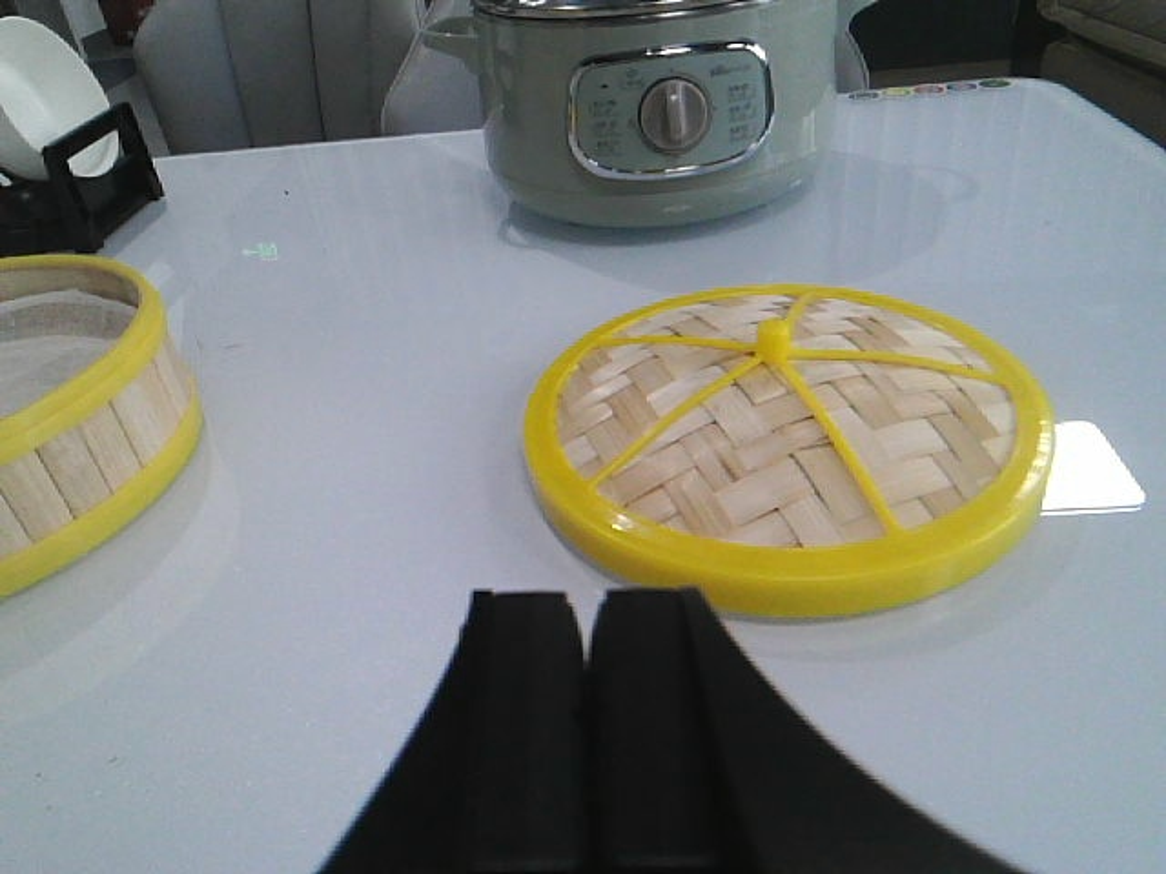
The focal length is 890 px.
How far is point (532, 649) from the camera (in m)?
0.10
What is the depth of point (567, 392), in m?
0.41
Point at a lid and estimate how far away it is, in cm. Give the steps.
Position in the image: (795, 450)
Endpoints: (527, 450), (1050, 450)
Apparent span = 1050 − 527 = 523 px
Actual span ≈ 20.5 cm
Distance = focal length × actual span ÷ apparent span = 890 × 20.5 ÷ 523 = 34.9 cm
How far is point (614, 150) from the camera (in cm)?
54.3
